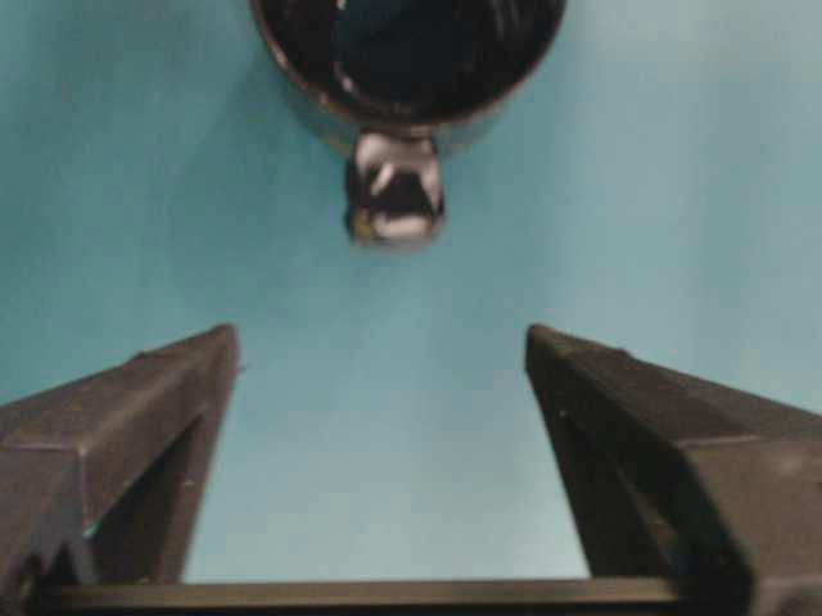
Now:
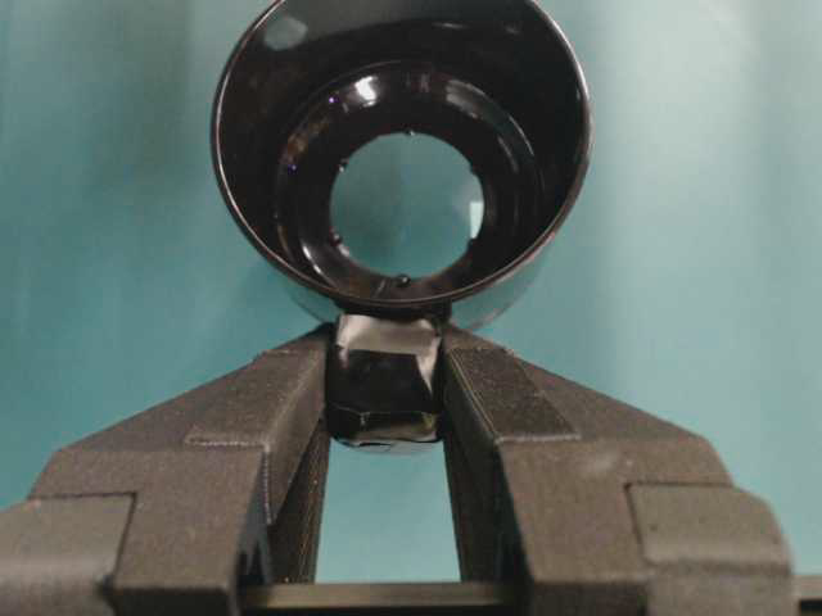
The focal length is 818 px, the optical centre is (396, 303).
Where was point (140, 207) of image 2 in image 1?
out of view
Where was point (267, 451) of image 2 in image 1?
on the gripper
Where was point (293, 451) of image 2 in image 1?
on the gripper
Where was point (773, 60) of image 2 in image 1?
out of view
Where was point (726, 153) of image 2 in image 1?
out of view
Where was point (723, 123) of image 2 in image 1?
out of view
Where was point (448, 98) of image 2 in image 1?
out of view
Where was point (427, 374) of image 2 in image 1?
moved
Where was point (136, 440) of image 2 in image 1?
on the gripper
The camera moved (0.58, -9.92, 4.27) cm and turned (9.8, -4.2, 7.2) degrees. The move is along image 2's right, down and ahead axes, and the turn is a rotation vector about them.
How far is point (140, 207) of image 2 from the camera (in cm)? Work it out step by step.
Match in image 1: out of view, so can't triangulate
Depth by eye ≈ 22.7 cm
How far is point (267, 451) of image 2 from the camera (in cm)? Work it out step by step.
Match in image 1: it moves with the camera, so can't triangulate
Depth by eye ≈ 8.8 cm
